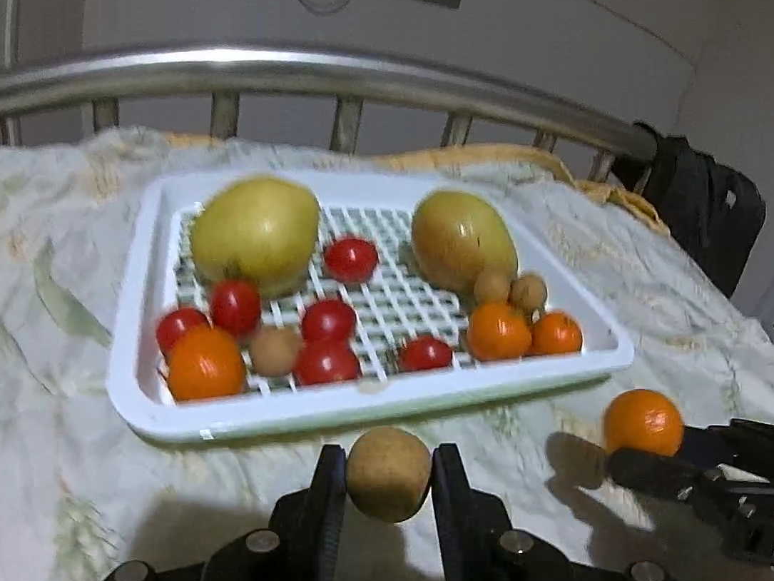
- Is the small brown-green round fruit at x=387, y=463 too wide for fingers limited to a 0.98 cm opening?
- yes
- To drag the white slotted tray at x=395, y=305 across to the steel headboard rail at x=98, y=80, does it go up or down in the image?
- up
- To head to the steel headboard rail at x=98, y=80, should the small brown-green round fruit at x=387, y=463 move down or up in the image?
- up
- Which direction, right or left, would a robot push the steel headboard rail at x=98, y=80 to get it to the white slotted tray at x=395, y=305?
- right
